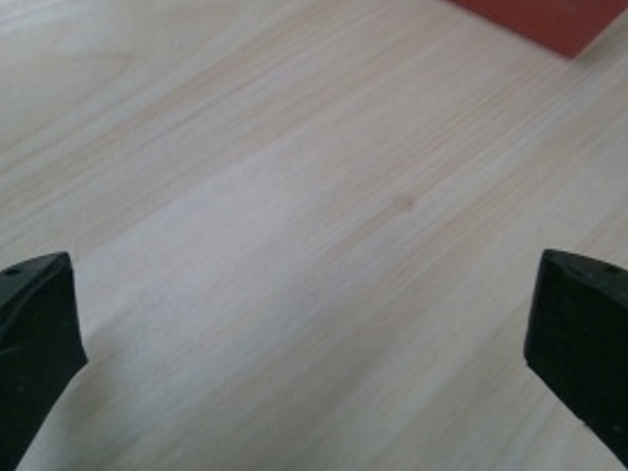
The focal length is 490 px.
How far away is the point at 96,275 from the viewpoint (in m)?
0.117

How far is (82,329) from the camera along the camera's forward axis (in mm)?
109

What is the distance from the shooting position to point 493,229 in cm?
16.0

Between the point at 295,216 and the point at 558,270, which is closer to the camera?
the point at 558,270

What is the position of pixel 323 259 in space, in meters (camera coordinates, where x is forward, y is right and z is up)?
(0.138, 0.002, -0.007)

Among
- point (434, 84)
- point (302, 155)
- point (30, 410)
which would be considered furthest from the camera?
point (434, 84)

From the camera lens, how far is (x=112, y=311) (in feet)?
0.375

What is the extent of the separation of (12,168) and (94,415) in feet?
0.223

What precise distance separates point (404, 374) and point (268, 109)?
88 millimetres

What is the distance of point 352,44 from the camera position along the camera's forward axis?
178mm

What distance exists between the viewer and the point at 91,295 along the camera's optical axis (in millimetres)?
114

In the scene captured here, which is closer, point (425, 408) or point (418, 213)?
point (425, 408)

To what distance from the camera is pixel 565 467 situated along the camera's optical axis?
0.438ft

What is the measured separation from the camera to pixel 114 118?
0.449ft

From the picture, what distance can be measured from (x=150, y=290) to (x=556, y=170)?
14.2 cm

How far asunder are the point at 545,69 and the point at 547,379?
0.150 metres

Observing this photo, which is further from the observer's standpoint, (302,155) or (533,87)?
(533,87)

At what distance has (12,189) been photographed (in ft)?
0.391

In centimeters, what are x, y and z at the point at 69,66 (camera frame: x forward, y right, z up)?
(14.0, -7.3, 5.1)

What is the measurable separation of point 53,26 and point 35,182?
0.056 metres

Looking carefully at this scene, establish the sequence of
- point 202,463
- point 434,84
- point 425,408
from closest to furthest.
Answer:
point 202,463 → point 425,408 → point 434,84

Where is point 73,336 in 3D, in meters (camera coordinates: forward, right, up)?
(0.085, -0.044, -0.018)
